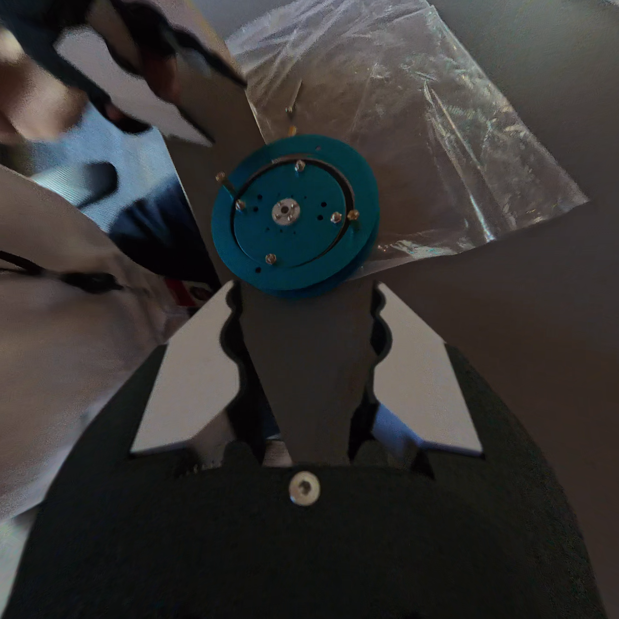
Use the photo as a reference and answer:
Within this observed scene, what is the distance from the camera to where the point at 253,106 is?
9.56 inches

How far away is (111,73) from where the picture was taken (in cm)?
16.4

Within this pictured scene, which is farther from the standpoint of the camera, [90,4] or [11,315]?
[11,315]

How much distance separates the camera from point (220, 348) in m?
0.088

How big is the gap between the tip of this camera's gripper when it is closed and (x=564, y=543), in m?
0.129

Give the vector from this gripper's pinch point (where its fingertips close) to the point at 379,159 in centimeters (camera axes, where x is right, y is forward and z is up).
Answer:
(5.6, 5.0, 10.2)

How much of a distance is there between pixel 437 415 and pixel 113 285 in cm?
36.3

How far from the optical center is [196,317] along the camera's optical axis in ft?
0.341

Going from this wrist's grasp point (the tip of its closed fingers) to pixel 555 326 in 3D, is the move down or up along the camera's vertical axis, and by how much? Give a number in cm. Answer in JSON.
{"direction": "down", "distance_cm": 2.5}

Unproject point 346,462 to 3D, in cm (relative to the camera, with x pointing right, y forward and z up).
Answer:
(2.3, 16.2, -9.5)

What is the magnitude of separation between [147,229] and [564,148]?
503 mm

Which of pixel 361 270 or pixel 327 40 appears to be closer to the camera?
pixel 361 270

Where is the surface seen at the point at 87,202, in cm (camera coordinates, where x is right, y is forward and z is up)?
(-36.7, 42.9, 17.7)

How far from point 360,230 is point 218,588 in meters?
0.164

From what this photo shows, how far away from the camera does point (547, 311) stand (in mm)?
156

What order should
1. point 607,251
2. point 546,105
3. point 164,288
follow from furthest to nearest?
point 164,288 → point 546,105 → point 607,251

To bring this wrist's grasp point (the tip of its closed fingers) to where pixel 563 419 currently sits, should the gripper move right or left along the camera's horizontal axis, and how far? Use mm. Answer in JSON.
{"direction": "right", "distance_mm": 142}

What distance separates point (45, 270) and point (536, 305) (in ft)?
1.263

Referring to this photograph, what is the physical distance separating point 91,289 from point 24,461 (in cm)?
16.7

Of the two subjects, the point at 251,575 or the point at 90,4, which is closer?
the point at 251,575

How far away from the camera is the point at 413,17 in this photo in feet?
0.735

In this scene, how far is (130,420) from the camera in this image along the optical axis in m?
0.066

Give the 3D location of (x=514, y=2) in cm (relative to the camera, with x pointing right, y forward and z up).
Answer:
(16.2, 20.6, 24.3)

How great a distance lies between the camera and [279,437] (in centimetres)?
24.5

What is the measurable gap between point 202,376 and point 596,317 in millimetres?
212

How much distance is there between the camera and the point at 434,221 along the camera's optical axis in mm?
182

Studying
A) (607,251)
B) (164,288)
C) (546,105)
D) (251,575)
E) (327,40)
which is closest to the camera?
(251,575)
